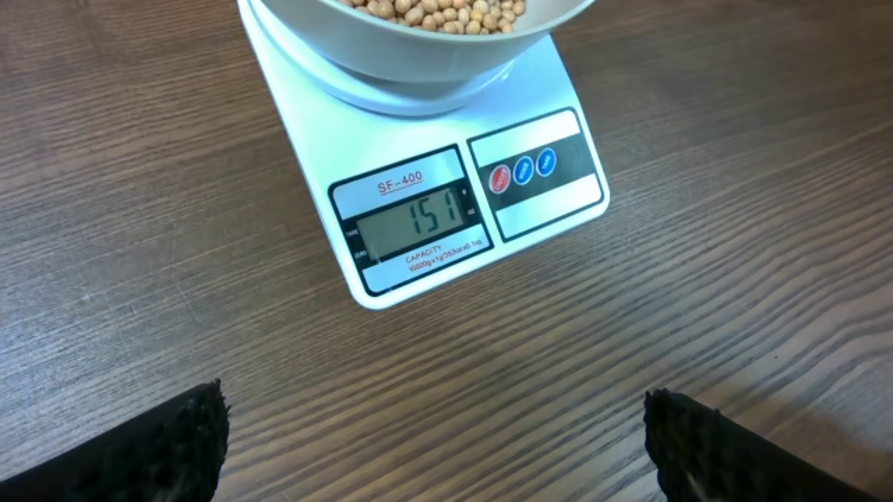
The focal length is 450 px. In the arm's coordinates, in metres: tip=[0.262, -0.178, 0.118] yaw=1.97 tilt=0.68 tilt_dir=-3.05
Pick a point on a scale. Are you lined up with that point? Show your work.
Scale: at (433, 209)
Spot straight below the gripper: (382, 368)
Error right in the image ~ 0.020 m
Error up in the image ~ 0.076 m
Image right, in the arm's axes = (cos(yaw), sin(yaw)) = (cos(1.97), sin(1.97)) = (-0.389, 0.921)
Image up, in the arm's axes = (-sin(yaw), cos(yaw)) = (-0.921, -0.389)
Move = error right * image right + error up * image up = 0.020 * (-0.389, 0.921) + 0.076 * (-0.921, -0.389) = (-0.078, -0.011) m
Target = tip + move = (0.262, -0.178) + (-0.078, -0.011) = (0.184, -0.189) m
Distance to move = sqrt((-0.078)**2 + (-0.011)**2) = 0.079 m
Lined up (within 0.02 m)? 0.079 >= 0.02, so no
